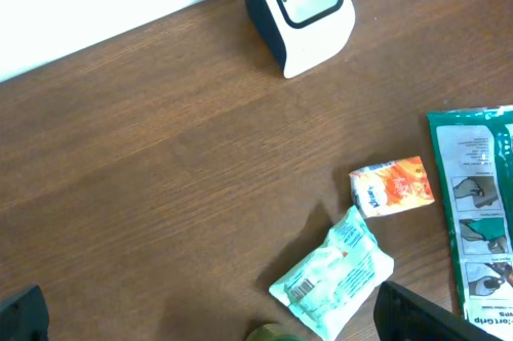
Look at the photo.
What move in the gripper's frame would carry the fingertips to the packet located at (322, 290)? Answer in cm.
Right by 11 cm, down by 17 cm, forward by 19 cm
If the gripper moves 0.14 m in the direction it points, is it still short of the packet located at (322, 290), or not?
Yep
